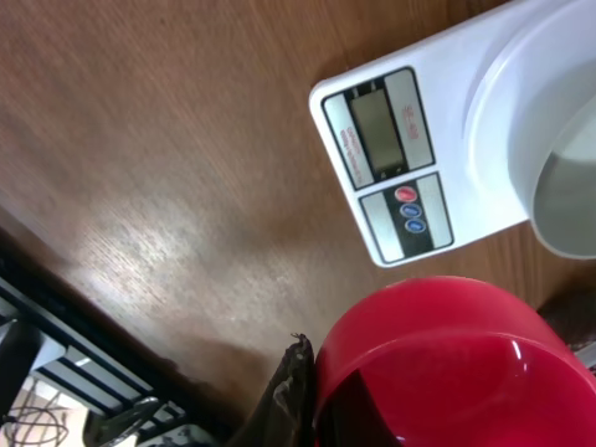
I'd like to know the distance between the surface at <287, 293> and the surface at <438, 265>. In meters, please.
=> 0.131 meters
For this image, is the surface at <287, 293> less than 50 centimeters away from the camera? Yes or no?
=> Yes
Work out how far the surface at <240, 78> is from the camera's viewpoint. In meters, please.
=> 0.236 meters
